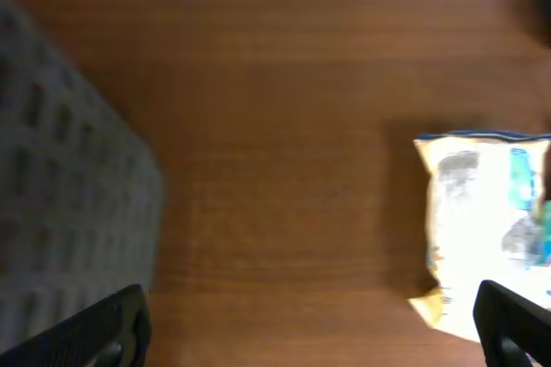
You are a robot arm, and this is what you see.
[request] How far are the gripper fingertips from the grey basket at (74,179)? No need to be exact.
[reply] 18 centimetres
